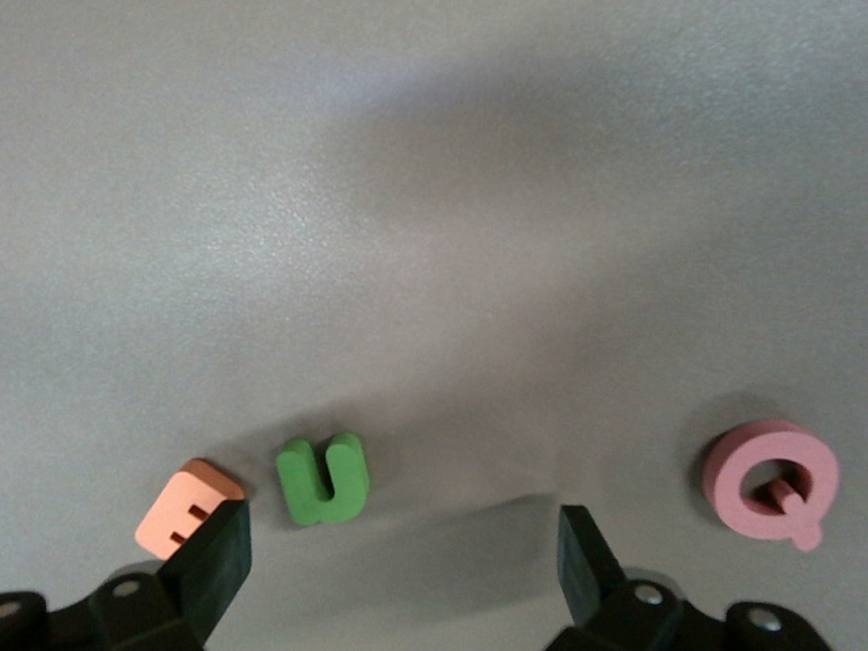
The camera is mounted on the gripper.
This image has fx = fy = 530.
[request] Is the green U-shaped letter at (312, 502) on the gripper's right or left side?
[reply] Easy: left.
